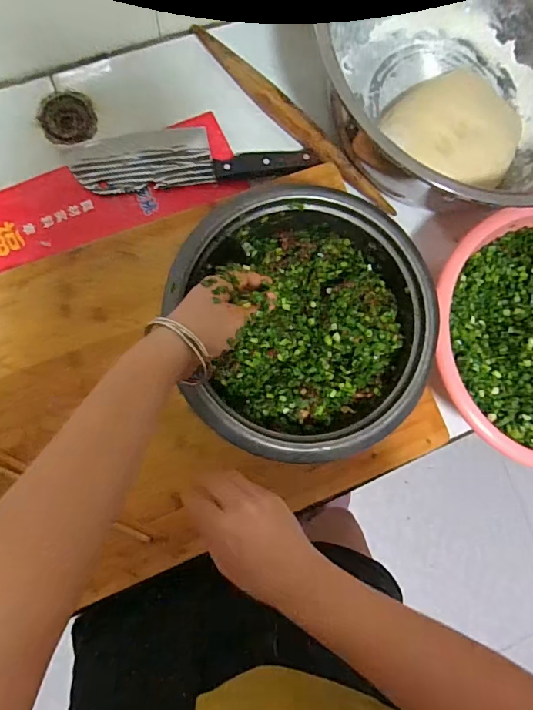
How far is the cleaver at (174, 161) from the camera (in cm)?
57.0
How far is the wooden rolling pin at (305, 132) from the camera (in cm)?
58.0
